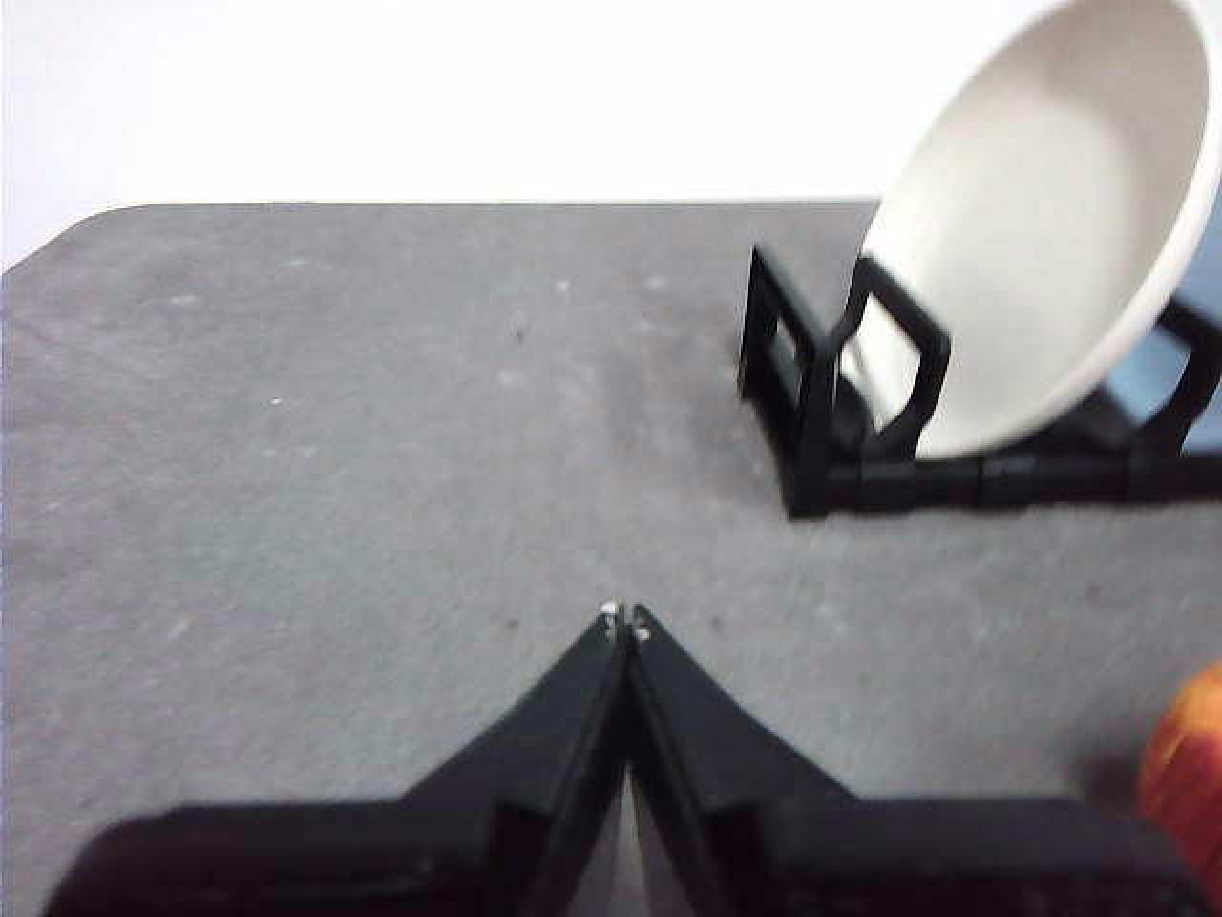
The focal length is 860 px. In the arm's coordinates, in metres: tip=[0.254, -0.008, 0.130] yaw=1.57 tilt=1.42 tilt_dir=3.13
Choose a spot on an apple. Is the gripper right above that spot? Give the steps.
Apple: pixel (1188, 772)
Where the gripper would land: below the image
Offset right in the image ~ 0.135 m
Offset up in the image ~ 0.038 m
Image right, in the arm's axes = (cos(yaw), sin(yaw)) = (cos(1.57), sin(1.57)) = (0.001, 1.000)
Image up, in the arm's axes = (-sin(yaw), cos(yaw)) = (-1.000, 0.001)
Move = offset right * image right + offset up * image up = 0.135 * (0.001, 1.000) + 0.038 * (-1.000, 0.001) = (-0.038, 0.135) m
New position = tip + move = (0.254, -0.008) + (-0.038, 0.135) = (0.216, 0.127) m
Length of the move = sqrt((-0.038)**2 + 0.135**2) = 0.140 m
Lined up (within 0.02 m)? 0.140 >= 0.02, so no
